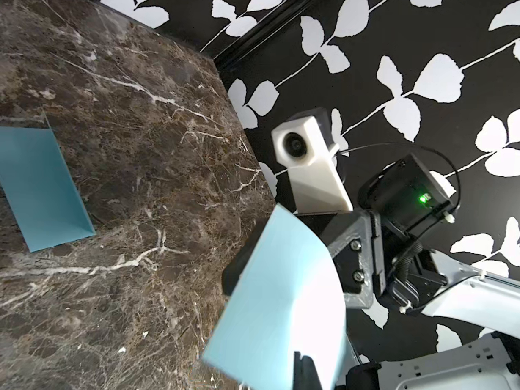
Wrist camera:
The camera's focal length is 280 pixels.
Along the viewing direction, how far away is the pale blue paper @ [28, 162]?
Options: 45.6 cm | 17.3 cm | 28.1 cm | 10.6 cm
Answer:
28.1 cm
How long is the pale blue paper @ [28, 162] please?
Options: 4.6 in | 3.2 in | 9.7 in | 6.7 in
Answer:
4.6 in
